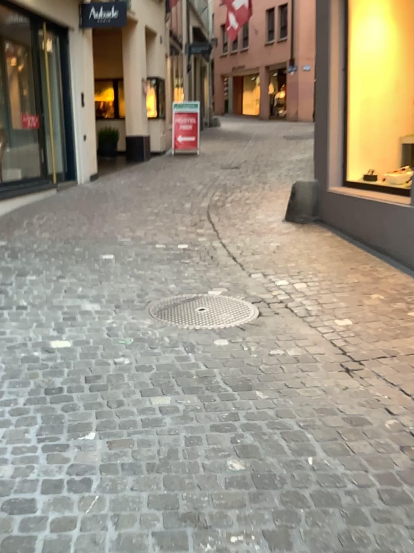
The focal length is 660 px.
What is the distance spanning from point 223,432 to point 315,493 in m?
0.51

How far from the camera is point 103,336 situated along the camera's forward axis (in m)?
3.60

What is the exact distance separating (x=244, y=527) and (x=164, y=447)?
21.6 inches

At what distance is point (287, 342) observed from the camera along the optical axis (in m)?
3.62

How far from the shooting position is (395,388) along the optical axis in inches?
120

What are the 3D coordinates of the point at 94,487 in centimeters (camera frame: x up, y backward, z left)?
(-70, -218, 38)

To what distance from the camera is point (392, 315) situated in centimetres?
408

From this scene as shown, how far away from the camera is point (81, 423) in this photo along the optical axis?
2629 mm

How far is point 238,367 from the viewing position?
10.7 feet

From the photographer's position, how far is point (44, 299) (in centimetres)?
420

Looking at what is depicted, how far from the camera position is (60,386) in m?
2.96

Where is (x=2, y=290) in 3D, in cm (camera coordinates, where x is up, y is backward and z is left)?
(-9, -435, 137)

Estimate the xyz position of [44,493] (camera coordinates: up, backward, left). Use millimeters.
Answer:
(-708, -2132, 528)

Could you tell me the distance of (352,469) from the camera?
2352mm
